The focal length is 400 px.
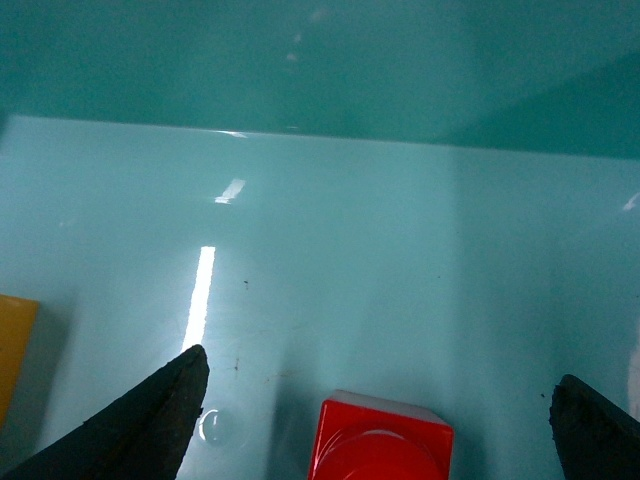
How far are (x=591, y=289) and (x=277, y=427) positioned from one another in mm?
106

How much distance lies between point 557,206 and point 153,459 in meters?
0.132

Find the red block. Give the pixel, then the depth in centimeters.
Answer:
[380,440], 8.0 centimeters

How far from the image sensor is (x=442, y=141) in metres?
0.137

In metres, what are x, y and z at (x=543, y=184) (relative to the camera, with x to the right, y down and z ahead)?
(0.071, -0.021, 0.131)

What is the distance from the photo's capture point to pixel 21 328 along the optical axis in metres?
0.128

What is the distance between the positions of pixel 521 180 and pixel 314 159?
69 mm

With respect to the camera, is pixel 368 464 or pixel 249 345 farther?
pixel 249 345

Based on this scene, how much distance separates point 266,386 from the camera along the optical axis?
12.6 centimetres

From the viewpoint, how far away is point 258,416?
124 millimetres

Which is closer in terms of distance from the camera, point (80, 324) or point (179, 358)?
point (179, 358)

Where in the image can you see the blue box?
(350, 229)

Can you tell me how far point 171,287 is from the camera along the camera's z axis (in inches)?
5.32

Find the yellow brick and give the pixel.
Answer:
(15,340)

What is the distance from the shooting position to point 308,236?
0.439 feet

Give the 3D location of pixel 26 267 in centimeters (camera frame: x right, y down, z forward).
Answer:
(-10.6, 0.7, 14.1)

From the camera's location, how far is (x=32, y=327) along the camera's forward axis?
0.136 meters

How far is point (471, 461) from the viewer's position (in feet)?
0.380

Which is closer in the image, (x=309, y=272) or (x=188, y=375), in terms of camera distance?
(x=188, y=375)

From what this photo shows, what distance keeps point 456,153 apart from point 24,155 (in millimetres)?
159
